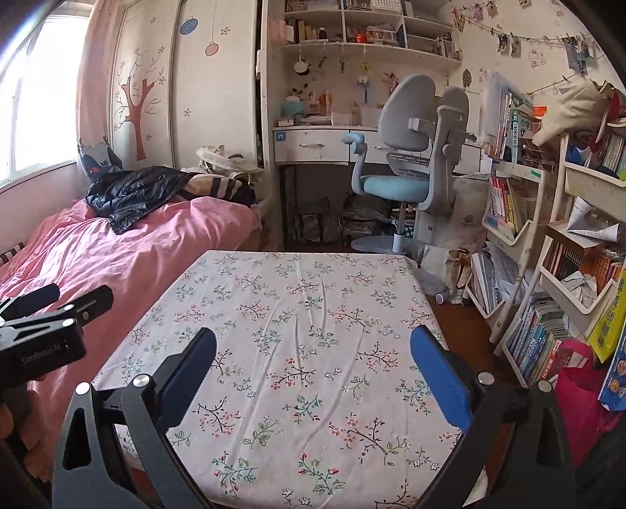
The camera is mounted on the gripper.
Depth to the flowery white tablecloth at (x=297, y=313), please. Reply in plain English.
About 37.9 centimetres.
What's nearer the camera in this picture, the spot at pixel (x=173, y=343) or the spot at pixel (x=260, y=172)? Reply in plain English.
The spot at pixel (x=173, y=343) is nearer.
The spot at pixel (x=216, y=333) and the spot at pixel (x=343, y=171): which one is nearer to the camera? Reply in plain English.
The spot at pixel (x=216, y=333) is nearer.
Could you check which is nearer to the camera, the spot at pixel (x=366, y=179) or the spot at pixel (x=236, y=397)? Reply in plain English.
The spot at pixel (x=236, y=397) is closer.
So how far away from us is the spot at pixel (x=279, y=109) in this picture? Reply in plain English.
It's about 124.1 centimetres away.
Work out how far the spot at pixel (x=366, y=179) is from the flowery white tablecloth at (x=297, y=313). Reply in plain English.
They're about 71.5 centimetres apart.
